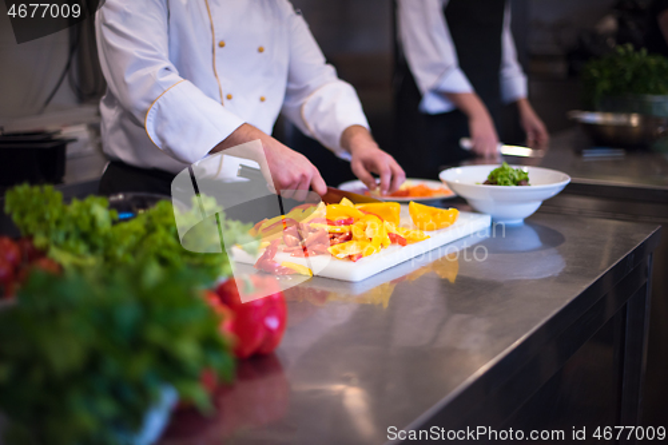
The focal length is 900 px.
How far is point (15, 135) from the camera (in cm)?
193.4
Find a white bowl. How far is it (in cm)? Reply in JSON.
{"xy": [504, 195], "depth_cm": 168.6}
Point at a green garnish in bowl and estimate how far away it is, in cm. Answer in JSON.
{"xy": [508, 177], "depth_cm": 171.7}
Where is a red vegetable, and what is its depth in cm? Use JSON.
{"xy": [255, 317], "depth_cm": 114.0}
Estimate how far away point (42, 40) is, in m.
1.96
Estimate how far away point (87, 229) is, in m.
1.15
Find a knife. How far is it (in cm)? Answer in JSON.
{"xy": [325, 198], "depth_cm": 166.3}
